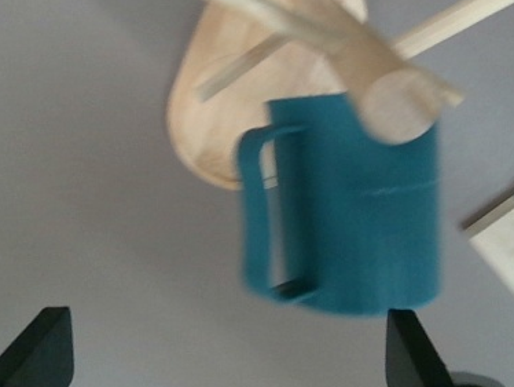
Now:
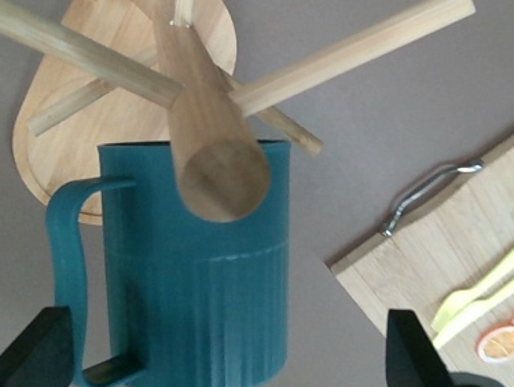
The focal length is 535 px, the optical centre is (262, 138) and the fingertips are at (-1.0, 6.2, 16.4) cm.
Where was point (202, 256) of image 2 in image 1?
[369, 188]
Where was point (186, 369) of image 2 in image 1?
[355, 290]
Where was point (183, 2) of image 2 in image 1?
out of view
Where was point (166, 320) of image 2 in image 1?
[338, 246]
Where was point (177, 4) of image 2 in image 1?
out of view
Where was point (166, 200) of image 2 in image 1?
[334, 140]
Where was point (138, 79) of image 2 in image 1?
[311, 32]
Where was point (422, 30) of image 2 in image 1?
out of view
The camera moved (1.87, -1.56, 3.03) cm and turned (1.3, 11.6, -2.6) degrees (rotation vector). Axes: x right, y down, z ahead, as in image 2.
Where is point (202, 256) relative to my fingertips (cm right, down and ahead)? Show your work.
In image 1: (369, 188)
Lens distortion: small
Corrected for the turn = (369, 188) rotated by (-1.3, -11.6, 2.6) degrees = (257, 202)
Parallax in x = 257 - 202 = 55 px
Pixels from centre = 257 - 262 = -5 px
Depth = (focal length × move right - pixels from centre × move ahead) / parallax = (535 × 1.87 - (-5) × 3.03) / 55 = (1000.45 - (-15.15)) / 55 = 1015.6 / 55 = 18.5 cm
Right of the camera = (x - centre x) × depth / focal length = (202 - 262) × 18.5 / 535 = -2.1 cm
Down from the camera = (y - centre y) × depth / focal length = (256 - 138) × 18.5 / 535 = 4.1 cm
Offset = (right, down, depth) - fingertips = (-2.1, 4.1, 18.5) - (-1.0, 6.2, 16.4) = (-1.1, -2.1, 2.1) cm
Is that point where the fingertips would close? no
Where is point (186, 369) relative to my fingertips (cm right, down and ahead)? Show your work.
In image 1: (355, 290)
Lens distortion: small
Corrected for the turn = (355, 290) rotated by (-1.3, -11.6, 2.6) degrees = (239, 303)
Parallax in y = 303 - 369 = -66 px
Pixels from centre = 303 - 138 = 165 px
Depth = (focal length × move down - pixels from centre × move ahead) / parallax = (535 × (-1.56) - 165 × 3.03) / (-66) = (-834.6 - 499.95) / (-66) = -1334.55 / (-66) = 20.2 cm
Right of the camera = (x - centre x) × depth / focal length = (186 - 262) × 20.2 / 535 = -2.9 cm
Down from the camera = (y - centre y) × depth / focal length = (369 - 138) × 20.2 / 535 = 8.7 cm
Offset = (right, down, depth) - fingertips = (-2.9, 8.7, 20.2) - (-1.0, 6.2, 16.4) = (-1.9, 2.5, 3.8) cm
Is that point where the fingertips would close? no
